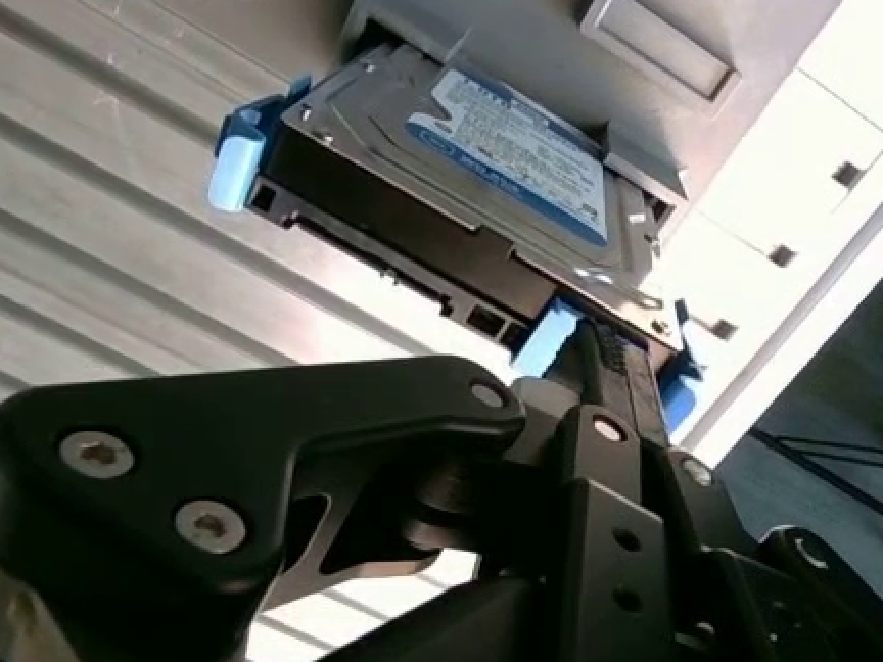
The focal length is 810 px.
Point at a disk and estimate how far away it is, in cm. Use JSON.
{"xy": [487, 156], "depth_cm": 21.1}
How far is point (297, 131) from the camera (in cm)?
16.3
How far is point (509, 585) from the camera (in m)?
0.09
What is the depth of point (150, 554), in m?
0.07
